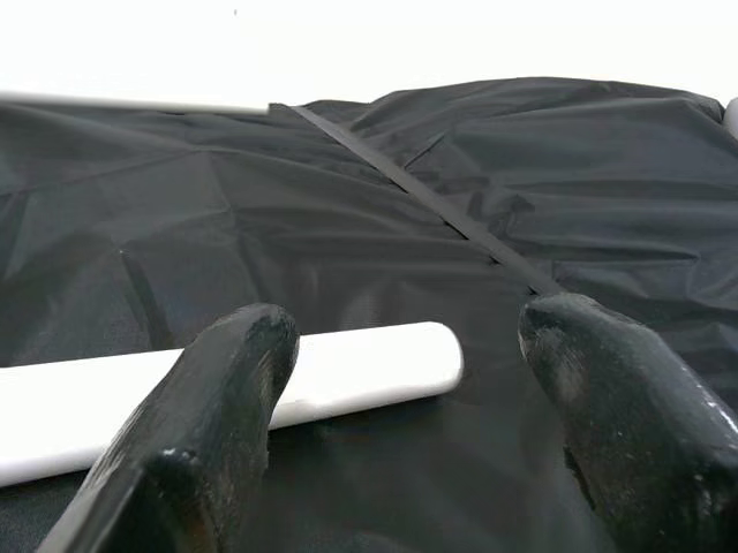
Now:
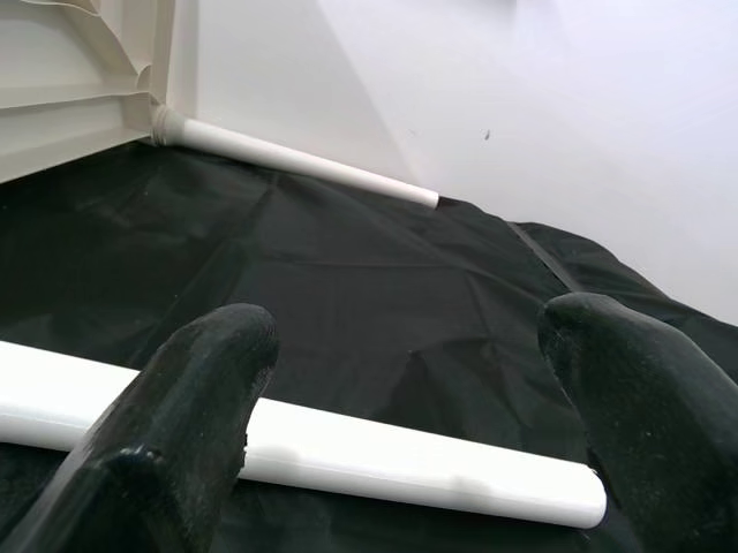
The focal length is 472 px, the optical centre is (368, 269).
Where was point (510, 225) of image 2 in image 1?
[294, 108]
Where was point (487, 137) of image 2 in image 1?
[235, 12]
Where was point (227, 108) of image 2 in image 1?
out of view
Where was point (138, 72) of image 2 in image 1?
out of view
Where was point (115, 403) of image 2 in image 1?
on the gripper
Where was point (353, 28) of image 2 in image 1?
out of view
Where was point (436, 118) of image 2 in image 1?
out of view
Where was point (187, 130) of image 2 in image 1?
out of view
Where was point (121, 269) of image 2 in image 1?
out of view
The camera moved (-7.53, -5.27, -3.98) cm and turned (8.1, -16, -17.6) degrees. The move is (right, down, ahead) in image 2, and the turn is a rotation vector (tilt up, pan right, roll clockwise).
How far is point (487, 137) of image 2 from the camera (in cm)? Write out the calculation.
Match in image 1: (235, 12)
Lens distortion: small
Corrected for the turn = (235, 12) rotated by (-8.1, 16, 17.6) degrees = (439, 89)
Shift in x = 439 − 487 = -48 px
Pixels from centre = 439 − 368 = 71 px
Depth = (focal length × move right − pixels from centre × move ahead) / shift = (472 × (-7.53) − 71 × (-3.98)) / (-48) = (-3554.16 − (-282.58)) / (-48) = -3271.58 / (-48) = 68.2 cm
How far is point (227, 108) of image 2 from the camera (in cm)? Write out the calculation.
Match in image 1: out of view, so can't triangulate
Estimated depth ≈ 65.2 cm
